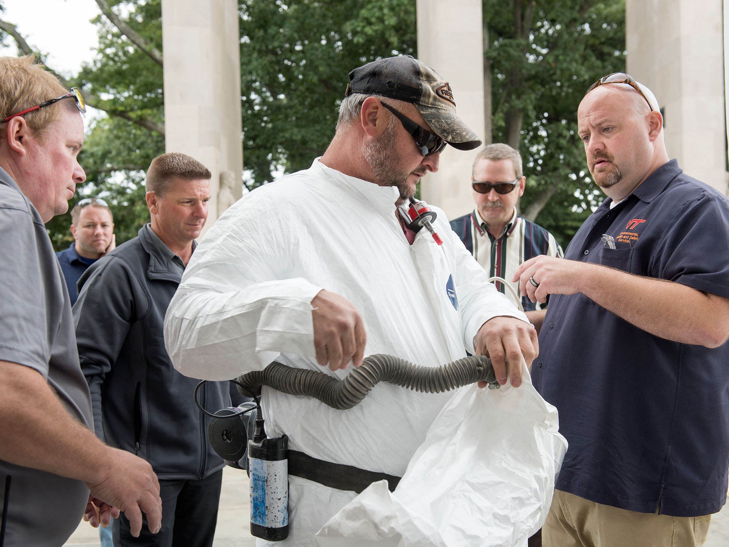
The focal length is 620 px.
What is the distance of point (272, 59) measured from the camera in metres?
17.6

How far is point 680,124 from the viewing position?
11.8 m

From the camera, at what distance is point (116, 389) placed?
2.79m

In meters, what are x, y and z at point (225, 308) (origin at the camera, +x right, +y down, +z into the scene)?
(-0.32, 0.08, 1.43)

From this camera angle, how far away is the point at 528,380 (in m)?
1.69

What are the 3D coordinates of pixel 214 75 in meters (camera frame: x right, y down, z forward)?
(-2.79, -3.67, 11.46)

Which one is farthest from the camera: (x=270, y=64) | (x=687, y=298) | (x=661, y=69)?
(x=270, y=64)

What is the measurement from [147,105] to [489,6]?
10.2m

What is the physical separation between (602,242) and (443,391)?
1.23 meters

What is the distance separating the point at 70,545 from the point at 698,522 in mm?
3833

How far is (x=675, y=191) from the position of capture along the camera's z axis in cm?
227

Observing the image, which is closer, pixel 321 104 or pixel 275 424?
pixel 275 424

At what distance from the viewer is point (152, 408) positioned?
9.24 ft

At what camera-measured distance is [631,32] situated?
13.8 meters

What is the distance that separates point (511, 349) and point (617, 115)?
4.35 ft

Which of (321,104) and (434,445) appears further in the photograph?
(321,104)

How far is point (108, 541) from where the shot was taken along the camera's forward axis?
12.0 feet

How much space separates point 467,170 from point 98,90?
1240 cm

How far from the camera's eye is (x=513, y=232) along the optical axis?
14.0ft

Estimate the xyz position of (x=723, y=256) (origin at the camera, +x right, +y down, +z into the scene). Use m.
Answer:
(1.22, -0.06, 2.07)

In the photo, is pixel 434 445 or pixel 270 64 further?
pixel 270 64

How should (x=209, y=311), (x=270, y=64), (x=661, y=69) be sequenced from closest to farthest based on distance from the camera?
(x=209, y=311)
(x=661, y=69)
(x=270, y=64)

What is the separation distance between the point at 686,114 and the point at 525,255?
950cm
